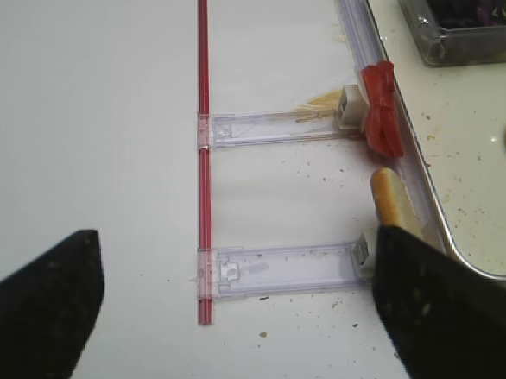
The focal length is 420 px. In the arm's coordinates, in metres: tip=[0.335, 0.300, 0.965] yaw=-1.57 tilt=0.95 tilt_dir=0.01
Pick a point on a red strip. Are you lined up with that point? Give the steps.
Red strip: at (205, 205)
Spot straight below the gripper: (240, 364)
Error right in the picture ≈ -0.028 m
Error up in the picture ≈ 0.124 m
Picture right, in the arm's axes = (cos(yaw), sin(yaw)) = (cos(-1.57), sin(-1.57)) = (0.001, -1.000)
Picture up, in the arm's axes = (-sin(yaw), cos(yaw)) = (1.000, 0.001)
Move = error right * picture right + error up * picture up = -0.028 * (0.001, -1.000) + 0.124 * (1.000, 0.001) = (0.124, 0.028) m
Target = tip + move = (0.335, 0.300) + (0.124, 0.028) = (0.459, 0.328) m
Length of the move = sqrt(0.124^2 + 0.028^2) = 0.127 m
Lined up (within 0.02 m)? 0.127 >= 0.02, so no
